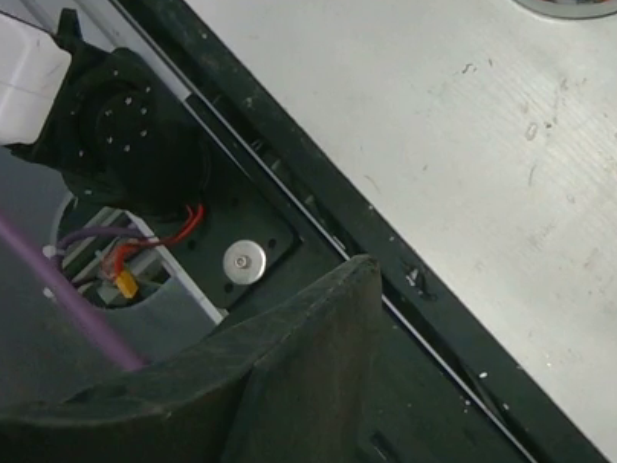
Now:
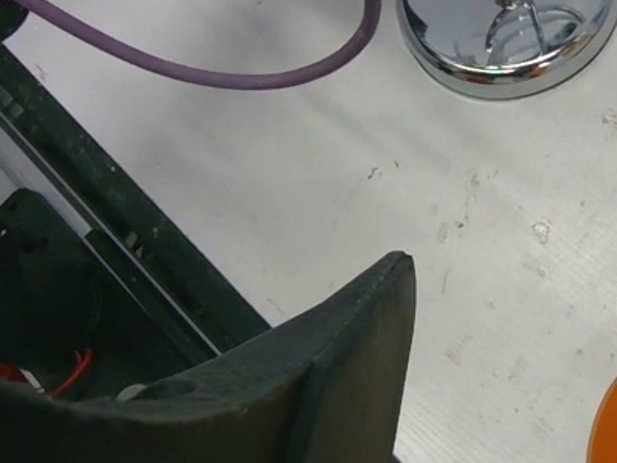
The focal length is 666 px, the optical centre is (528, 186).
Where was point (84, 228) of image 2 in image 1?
[184, 92]
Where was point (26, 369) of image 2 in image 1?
[142, 218]
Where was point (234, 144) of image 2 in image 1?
[330, 25]
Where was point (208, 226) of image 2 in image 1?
[305, 102]
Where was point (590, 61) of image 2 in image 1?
out of view
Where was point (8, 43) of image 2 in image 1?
out of view
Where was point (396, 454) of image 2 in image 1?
[480, 320]
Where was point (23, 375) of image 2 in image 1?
[134, 223]
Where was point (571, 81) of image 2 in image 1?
out of view
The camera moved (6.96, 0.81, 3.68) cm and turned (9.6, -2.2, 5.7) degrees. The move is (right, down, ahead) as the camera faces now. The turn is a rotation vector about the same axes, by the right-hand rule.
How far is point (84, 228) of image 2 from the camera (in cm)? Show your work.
In image 1: (184, 92)
Lens distortion: small
Without the rotation = (184, 92) rotated by (-9.6, 2.2, -5.7) degrees = (216, 237)
Disparity in x = 216 − 84 = 132 px
Pixels from centre = 216 − 528 = -312 px
Depth = (focal length × move right − pixels from centre × move ahead) ÷ disparity = (666 × 6.96 − (-312) × 3.68) ÷ 132 = (4635.36 − (-1148.16)) ÷ 132 = 5783.52 ÷ 132 = 43.8 cm
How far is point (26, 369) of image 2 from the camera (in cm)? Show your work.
In image 1: (142, 218)
Lens distortion: too large to triangulate
Estimated depth ≈ 38.4 cm
